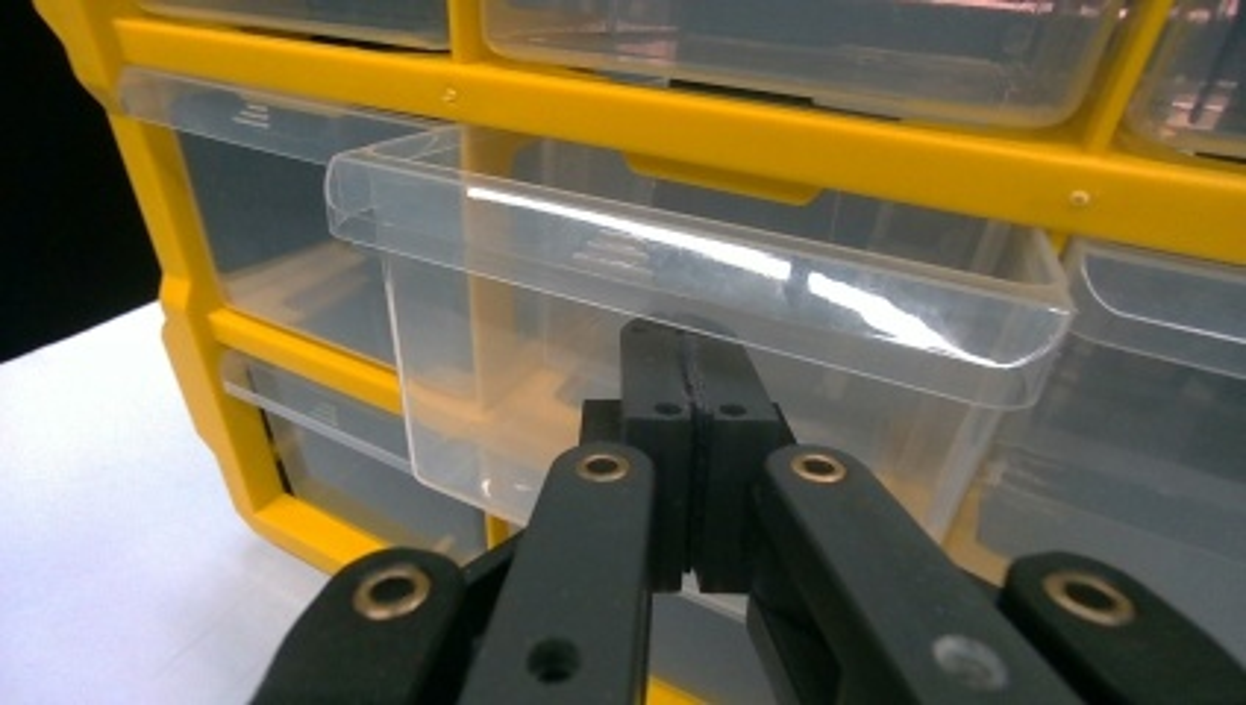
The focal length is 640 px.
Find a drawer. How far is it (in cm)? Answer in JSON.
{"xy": [971, 63], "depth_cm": 10.1}
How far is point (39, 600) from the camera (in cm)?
26.1
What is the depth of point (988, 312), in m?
0.077
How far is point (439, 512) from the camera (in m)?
0.234
